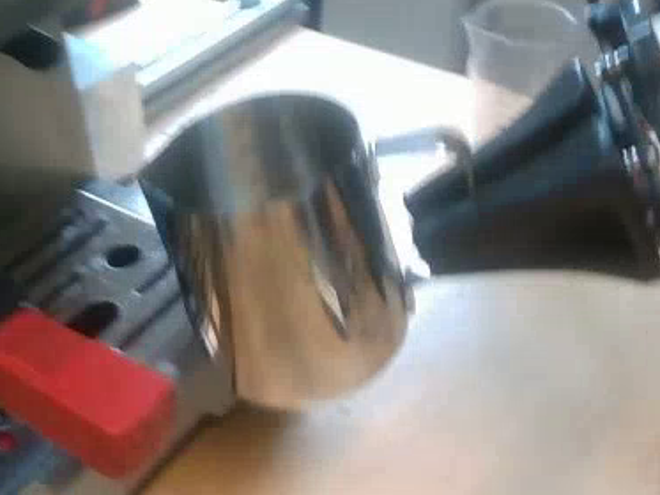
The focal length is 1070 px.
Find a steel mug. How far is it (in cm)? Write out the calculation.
Pixel: (278, 317)
Endpoints: (231, 370), (328, 99)
Apparent size = √((328 − 231)² + (370 − 99)²) = 288 px
True size ≈ 10.4 cm
Distance = focal length × true size / apparent size = 1070 × 10.4 / 288 = 38.6 cm
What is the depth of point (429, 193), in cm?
36.6
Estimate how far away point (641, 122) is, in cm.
31.7
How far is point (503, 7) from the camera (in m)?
0.595
